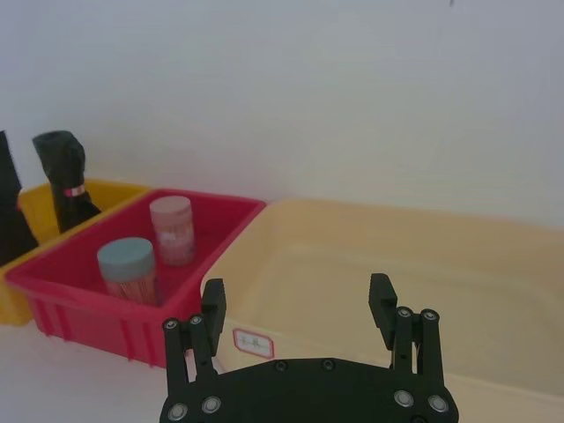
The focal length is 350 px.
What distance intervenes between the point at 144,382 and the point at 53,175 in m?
0.287

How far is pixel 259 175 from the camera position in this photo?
1.555 ft

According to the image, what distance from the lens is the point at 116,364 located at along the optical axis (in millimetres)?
311

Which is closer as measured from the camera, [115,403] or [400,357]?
[400,357]

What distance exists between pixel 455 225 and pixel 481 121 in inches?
4.83

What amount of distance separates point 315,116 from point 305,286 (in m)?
0.206

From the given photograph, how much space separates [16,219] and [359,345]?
374mm

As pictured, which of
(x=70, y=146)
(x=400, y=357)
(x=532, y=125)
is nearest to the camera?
(x=400, y=357)

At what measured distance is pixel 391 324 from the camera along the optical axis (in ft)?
0.484

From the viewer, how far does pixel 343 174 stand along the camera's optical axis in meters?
0.443

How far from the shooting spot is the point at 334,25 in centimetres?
37.8

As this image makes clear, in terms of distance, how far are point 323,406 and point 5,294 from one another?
0.358 metres

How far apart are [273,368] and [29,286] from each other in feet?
0.947

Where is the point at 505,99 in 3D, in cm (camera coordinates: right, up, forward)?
(23.4, 11.8, 36.1)

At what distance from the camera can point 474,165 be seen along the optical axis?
0.395 meters

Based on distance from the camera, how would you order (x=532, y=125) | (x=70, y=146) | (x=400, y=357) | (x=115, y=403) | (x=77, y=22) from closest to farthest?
(x=400, y=357), (x=115, y=403), (x=532, y=125), (x=70, y=146), (x=77, y=22)

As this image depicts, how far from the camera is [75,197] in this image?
450mm

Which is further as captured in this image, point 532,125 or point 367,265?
point 367,265

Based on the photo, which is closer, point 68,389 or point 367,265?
point 68,389

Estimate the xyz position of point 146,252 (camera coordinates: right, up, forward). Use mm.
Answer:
(-128, -38, 322)

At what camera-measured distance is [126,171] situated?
53.1 centimetres

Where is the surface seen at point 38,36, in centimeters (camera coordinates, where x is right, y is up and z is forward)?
(-34.3, 24.5, 48.1)

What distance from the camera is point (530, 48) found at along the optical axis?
0.338 meters
